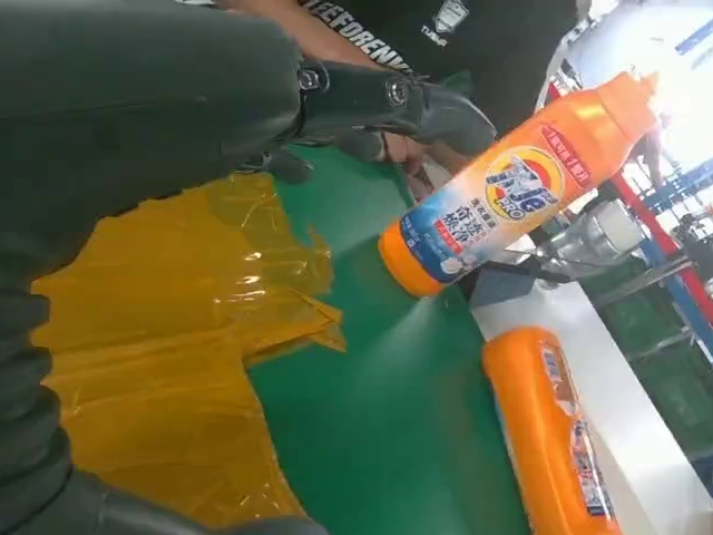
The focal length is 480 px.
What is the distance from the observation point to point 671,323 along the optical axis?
5.658 feet

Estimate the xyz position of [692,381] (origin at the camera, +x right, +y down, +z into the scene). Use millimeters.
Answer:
(1248, 425, 1681)

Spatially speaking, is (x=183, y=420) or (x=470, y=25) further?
(x=470, y=25)

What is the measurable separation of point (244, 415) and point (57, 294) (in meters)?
0.116

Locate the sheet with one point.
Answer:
(185, 369)

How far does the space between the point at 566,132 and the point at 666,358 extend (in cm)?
175.8

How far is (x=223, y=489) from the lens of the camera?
25.0cm

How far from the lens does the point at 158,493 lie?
22.9 centimetres

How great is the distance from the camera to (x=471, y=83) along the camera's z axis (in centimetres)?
78.6

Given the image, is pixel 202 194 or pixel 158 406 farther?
pixel 202 194

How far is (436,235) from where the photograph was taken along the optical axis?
0.437 meters

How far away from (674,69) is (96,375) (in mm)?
429

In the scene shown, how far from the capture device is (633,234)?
702mm

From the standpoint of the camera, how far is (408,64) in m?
0.768

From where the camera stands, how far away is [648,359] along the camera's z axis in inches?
69.47

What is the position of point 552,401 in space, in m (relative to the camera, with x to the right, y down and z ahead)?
(0.179, 0.123, 0.425)

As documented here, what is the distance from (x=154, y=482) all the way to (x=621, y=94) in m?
0.397

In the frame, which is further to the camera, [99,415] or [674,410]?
[674,410]
